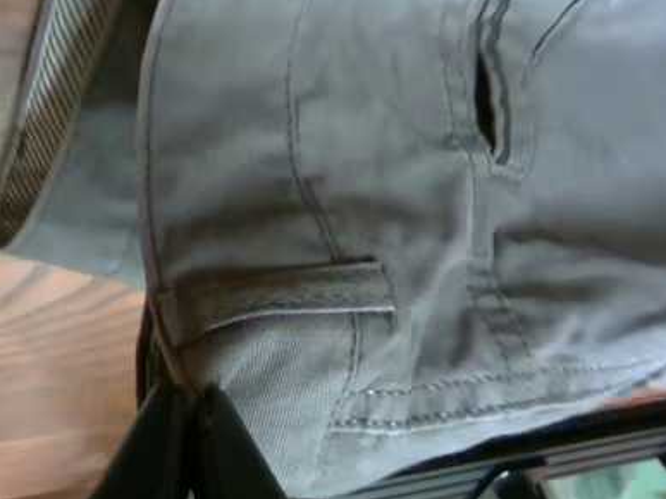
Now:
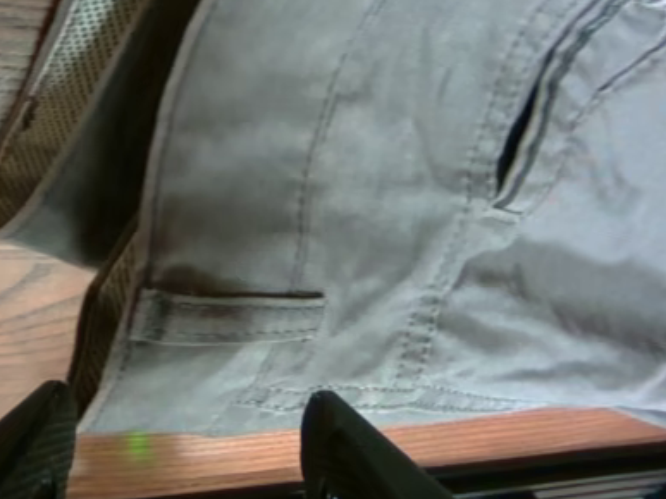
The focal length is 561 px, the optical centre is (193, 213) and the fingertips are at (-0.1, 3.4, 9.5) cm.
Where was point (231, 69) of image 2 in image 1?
[191, 90]
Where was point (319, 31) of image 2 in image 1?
[260, 43]
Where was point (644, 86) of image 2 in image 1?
[574, 38]
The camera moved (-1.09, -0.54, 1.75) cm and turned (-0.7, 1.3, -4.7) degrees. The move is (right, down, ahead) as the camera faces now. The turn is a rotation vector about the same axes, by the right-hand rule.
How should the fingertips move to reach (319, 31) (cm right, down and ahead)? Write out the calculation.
Match in image 1: (260, 43)
Lens distortion: small
Corrected for the turn = (260, 43) rotated by (0.7, -1.3, 4.7) degrees = (261, 42)
Disparity in x = 261 - 319 = -58 px
Pixels from centre = 261 - 193 = 68 px
Depth = (focal length * move right - pixels from centre * move ahead) / disparity = (561 * (-1.09) - 68 * 1.75) / (-58) = (-611.49 - 119) / (-58) = -730.49 / (-58) = 12.6 cm
Right of the camera = (x - centre x) * depth / focal length = (319 - 193) * 12.6 / 561 = 2.8 cm
Down from the camera = (y - centre y) * depth / focal length = (31 - 213) * 12.6 / 561 = -4.1 cm
From the fingertips = (right, down, depth) - fingertips = (2.8, -4.1, 12.6) - (-0.1, 3.4, 9.5) = (2.9, -7.5, 3.1) cm
Would closing now pinch that exact spot? no
